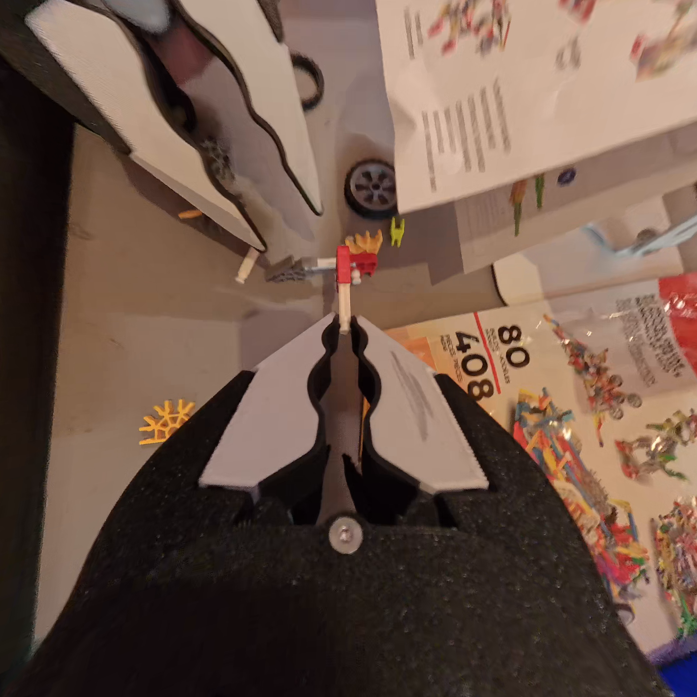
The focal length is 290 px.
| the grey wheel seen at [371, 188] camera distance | 8.5in |
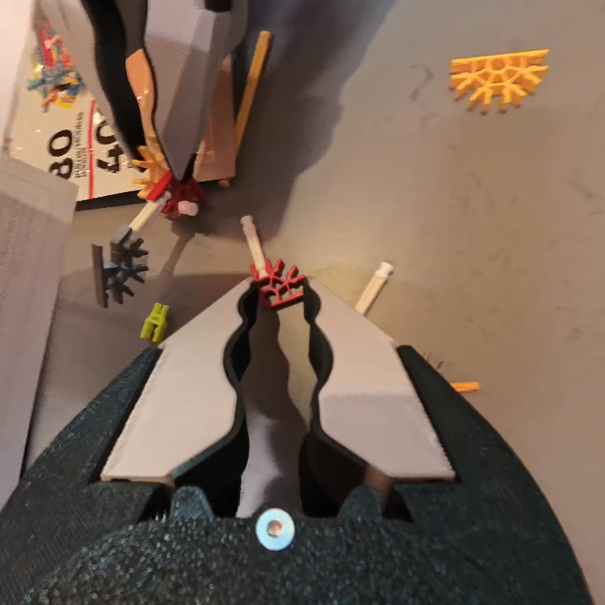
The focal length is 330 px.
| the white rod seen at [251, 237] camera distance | 6.5in |
